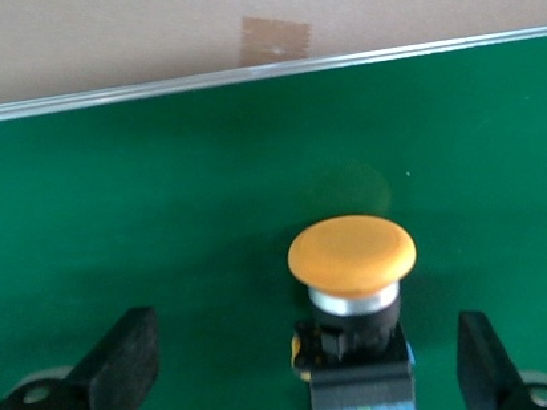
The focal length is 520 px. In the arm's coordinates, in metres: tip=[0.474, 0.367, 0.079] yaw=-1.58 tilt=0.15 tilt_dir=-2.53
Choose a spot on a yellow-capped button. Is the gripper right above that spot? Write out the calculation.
Yellow-capped button: pixel (349, 255)
Going straight down, the gripper lands at: (312, 324)
Offset right in the picture ≈ 0.012 m
Offset up in the picture ≈ 0.024 m
Picture right, in the arm's axes = (cos(yaw), sin(yaw)) = (cos(-1.58), sin(-1.58)) = (-0.009, -1.000)
Picture up, in the arm's axes = (-sin(yaw), cos(yaw)) = (1.000, -0.009)
Move = offset right × picture right + offset up × picture up = 0.012 × (-0.009, -1.000) + 0.024 × (1.000, -0.009) = (0.024, -0.012) m
New position = tip + move = (0.474, 0.367) + (0.024, -0.012) = (0.498, 0.355) m
Length of the move = √(0.024² + (-0.012)²) = 0.027 m
Lined up (within 0.02 m)? 0.027 ≥ 0.02, so no
